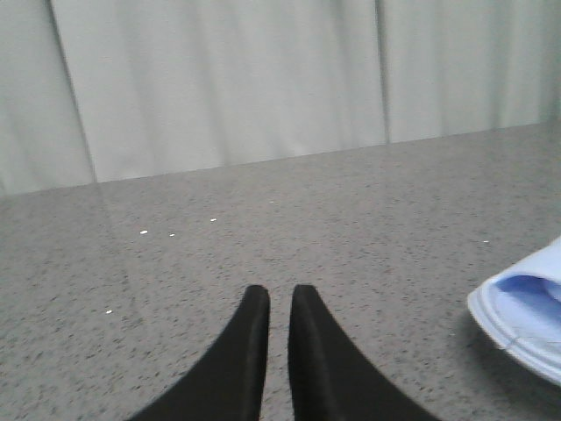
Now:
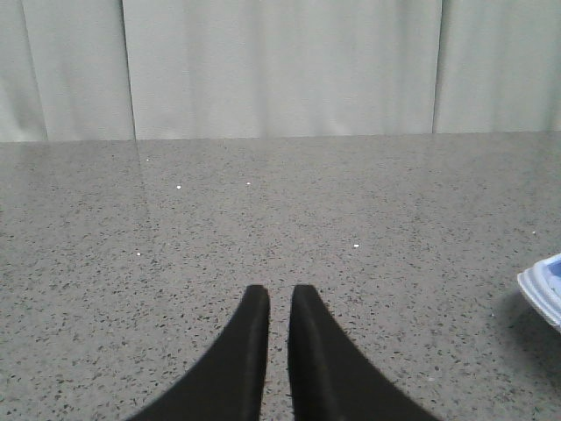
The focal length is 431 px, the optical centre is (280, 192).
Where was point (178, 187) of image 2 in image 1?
[143, 232]
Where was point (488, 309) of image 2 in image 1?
[447, 329]
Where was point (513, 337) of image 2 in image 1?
[471, 355]
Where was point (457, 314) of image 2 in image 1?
[419, 338]
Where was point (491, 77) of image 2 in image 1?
[435, 86]
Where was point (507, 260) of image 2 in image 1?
[463, 274]
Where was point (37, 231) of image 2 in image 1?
[3, 299]
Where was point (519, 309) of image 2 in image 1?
[475, 325]
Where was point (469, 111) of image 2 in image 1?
[419, 120]
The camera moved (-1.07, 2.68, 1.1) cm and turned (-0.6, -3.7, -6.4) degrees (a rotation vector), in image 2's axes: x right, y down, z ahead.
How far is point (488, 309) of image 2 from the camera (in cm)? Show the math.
Same point in image 1: (447, 329)
Lens distortion: small
Without the rotation = (447, 329) rotated by (0.6, 3.7, 6.4) degrees = (462, 347)
Disparity in y = 347 - 309 = 38 px
Pixels from centre = 347 - 192 = 155 px
Depth = (focal length * move down - pixels from centre * move ahead) / disparity = (431 * 2.68 - 155 * 1.1) / 38 = (1155.08 - 170.5) / 38 = 984.58 / 38 = 25.9 cm
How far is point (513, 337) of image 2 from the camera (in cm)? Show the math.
Same point in image 1: (471, 355)
Lens distortion: small
Without the rotation = (471, 355) rotated by (0.6, 3.7, 6.4) degrees = (484, 377)
Disparity in y = 377 - 337 = 40 px
Pixels from centre = 377 - 192 = 185 px
Depth = (focal length * move down - pixels from centre * move ahead) / disparity = (431 * 2.68 - 185 * 1.1) / 40 = (1155.08 - 203.5) / 40 = 951.58 / 40 = 23.8 cm
